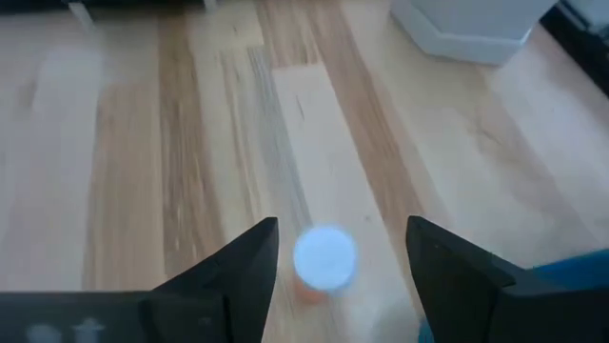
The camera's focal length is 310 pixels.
camera to the spot at pixel (211, 36) distance pls
I need it in cm.
26.8 cm or so.

Please tell me the depth of the spot at pixel (350, 84) as seen from the camera. I need it in cm.
I'd say 25.0 cm.

How far does the spot at pixel (270, 44) lie from the point of view of this shot, in cm?
Looks like 26.8 cm.

Can you see whether the spot at pixel (364, 26) or the spot at pixel (229, 107) is farther from the camera?
The spot at pixel (364, 26) is the farther one.

How far away from the viewer does the spot at pixel (555, 151) sit, in cm?
Maybe 22.7 cm.

Quick one: depth of the spot at pixel (286, 185), in cm?
Roughly 20.4 cm.

Find the distance between the spot at pixel (229, 107) and the spot at pixel (286, 185). I need it in cm.
Around 7.8 cm, point to point.

Report the point-to-point distance between the spot at pixel (555, 151) and the spot at pixel (211, 36). I need it in cm.
Just about 28.9 cm.

